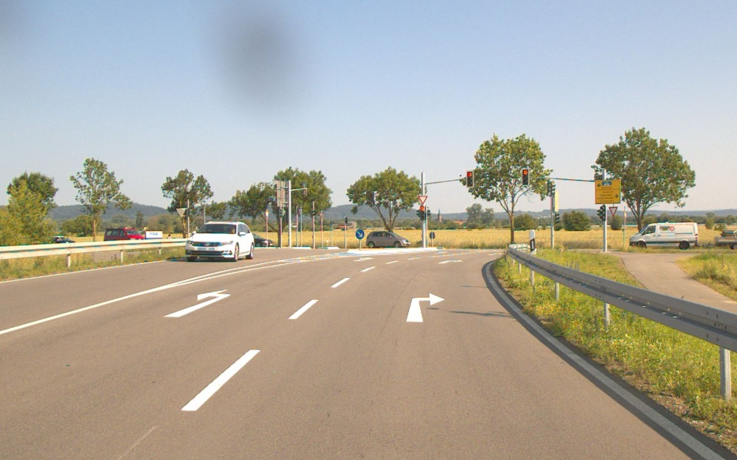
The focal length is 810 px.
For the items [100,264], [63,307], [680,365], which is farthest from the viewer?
[100,264]

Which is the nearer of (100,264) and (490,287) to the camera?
(490,287)

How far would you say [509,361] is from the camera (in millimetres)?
8746

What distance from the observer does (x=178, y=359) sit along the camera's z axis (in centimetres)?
873

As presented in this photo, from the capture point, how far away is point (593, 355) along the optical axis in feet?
30.4

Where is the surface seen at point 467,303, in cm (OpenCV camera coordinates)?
(186, 133, 1508)

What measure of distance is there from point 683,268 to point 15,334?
41.5 meters

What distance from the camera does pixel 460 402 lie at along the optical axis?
22.4ft

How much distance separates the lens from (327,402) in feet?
22.3

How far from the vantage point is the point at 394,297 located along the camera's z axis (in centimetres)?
1618

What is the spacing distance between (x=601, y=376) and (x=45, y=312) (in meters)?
9.02

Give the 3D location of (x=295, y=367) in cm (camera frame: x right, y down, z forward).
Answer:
(-75, 135, 834)

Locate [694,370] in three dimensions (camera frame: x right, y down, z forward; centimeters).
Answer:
(324, 133, 789)

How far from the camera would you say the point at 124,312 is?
1325cm

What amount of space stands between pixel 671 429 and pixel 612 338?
4.15 metres

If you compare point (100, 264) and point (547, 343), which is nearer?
point (547, 343)

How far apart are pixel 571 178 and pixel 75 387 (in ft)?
191

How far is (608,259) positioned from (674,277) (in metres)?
11.2

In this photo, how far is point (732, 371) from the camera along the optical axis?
7.88 meters

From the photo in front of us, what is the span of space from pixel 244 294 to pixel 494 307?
5174mm

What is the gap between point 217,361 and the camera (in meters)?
8.72

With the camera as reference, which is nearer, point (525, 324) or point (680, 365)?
point (680, 365)

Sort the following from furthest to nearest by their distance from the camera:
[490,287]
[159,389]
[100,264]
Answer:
[100,264] → [490,287] → [159,389]
